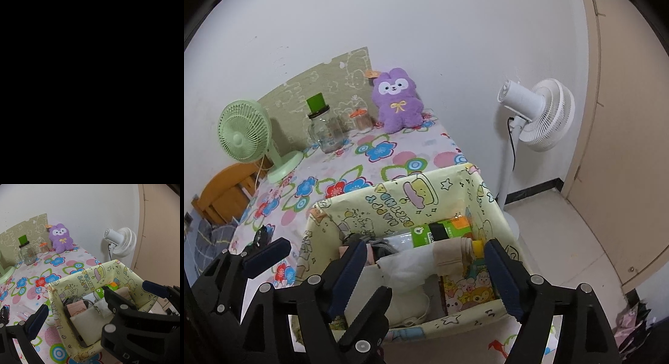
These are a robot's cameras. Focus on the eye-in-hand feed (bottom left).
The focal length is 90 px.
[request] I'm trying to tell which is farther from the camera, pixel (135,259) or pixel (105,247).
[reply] Pixel (135,259)
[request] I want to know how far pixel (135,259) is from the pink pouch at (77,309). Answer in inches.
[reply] Approximately 48.9 inches
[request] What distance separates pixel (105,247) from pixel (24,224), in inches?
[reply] Approximately 30.4 inches
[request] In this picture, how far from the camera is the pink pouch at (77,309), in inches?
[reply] Approximately 6.6 inches
